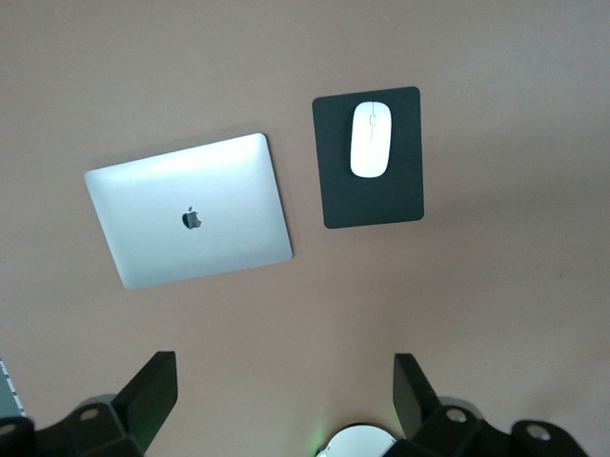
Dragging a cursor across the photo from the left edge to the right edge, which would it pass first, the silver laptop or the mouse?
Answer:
the silver laptop
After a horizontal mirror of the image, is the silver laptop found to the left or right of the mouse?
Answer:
right
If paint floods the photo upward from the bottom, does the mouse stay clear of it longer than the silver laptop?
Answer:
yes
